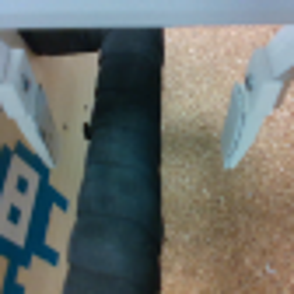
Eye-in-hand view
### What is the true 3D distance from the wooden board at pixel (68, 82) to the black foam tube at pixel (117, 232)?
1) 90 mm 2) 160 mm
2) 160 mm

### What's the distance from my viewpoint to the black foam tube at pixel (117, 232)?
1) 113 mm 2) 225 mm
1) 113 mm

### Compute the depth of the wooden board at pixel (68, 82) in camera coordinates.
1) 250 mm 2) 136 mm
1) 250 mm

